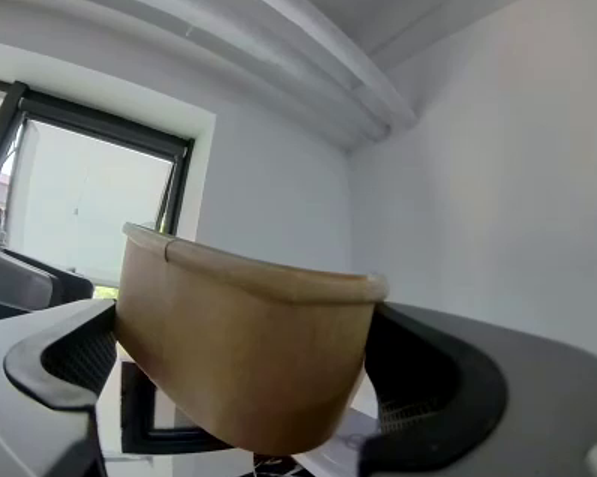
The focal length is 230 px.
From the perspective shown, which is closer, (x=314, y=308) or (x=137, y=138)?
(x=314, y=308)

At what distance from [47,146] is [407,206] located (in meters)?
1.902

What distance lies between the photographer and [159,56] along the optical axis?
24.44 inches

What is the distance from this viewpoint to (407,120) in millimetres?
1207

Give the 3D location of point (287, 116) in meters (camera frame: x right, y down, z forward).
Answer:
(-0.039, -0.690, 1.177)

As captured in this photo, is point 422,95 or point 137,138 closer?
point 137,138

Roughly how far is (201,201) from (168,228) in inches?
11.59

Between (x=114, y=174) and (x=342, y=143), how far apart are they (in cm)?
142.9

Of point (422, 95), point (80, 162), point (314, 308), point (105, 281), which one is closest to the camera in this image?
point (314, 308)

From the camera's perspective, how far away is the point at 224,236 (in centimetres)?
83.6

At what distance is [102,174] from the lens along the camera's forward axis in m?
0.807

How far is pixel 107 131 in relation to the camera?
0.686 m

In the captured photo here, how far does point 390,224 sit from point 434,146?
0.494 metres

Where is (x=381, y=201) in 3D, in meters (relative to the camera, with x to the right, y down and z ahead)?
(0.508, -0.209, 1.377)

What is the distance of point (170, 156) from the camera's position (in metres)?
0.955

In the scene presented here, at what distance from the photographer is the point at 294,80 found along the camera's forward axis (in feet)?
2.962

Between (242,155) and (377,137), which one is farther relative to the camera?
(377,137)

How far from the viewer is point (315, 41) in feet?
2.443

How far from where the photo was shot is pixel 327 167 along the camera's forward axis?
1.405 m

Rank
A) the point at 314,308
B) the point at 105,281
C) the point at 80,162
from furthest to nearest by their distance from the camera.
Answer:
the point at 105,281, the point at 80,162, the point at 314,308

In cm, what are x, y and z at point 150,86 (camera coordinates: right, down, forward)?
(-53.9, -57.4, 60.6)

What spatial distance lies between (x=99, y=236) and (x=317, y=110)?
1360 mm

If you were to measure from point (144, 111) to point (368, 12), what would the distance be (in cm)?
210.1
